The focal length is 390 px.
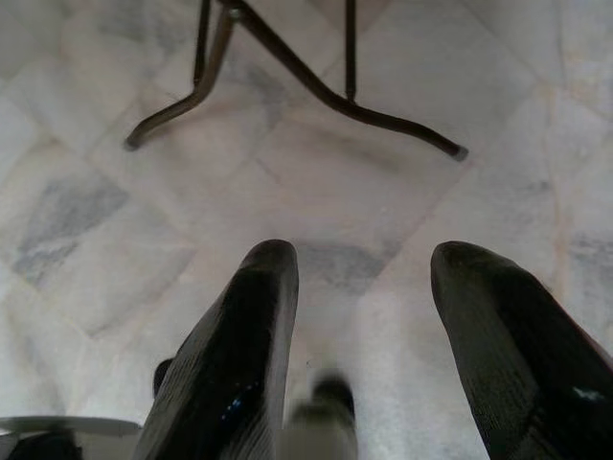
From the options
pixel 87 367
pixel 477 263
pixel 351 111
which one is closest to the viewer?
pixel 477 263

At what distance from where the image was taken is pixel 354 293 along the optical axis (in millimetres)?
659

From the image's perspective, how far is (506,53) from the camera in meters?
0.769

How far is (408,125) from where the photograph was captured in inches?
24.13

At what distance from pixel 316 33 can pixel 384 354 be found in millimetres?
654

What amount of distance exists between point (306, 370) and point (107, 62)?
78.8 centimetres

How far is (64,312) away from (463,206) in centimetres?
75.0

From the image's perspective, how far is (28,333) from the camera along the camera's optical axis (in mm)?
710

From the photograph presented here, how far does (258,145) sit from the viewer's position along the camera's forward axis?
2.460 feet

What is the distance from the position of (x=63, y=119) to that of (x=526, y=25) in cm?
100.3

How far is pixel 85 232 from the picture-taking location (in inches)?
29.49

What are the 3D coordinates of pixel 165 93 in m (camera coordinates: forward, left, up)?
(0.828, 0.302, 0.285)

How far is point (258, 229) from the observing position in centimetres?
70.5

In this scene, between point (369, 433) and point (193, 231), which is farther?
point (193, 231)

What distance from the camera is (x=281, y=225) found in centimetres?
70.1

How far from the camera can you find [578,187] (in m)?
0.667

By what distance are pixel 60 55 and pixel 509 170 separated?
991 millimetres

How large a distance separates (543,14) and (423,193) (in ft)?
1.567

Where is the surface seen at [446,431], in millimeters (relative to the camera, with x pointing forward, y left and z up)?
(594, -220, -320)

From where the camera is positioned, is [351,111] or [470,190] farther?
[470,190]

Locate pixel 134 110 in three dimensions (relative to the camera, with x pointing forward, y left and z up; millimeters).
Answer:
(827, 368, 247)

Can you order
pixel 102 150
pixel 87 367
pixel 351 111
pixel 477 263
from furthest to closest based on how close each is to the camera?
pixel 102 150
pixel 87 367
pixel 351 111
pixel 477 263

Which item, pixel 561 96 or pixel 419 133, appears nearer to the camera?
pixel 419 133
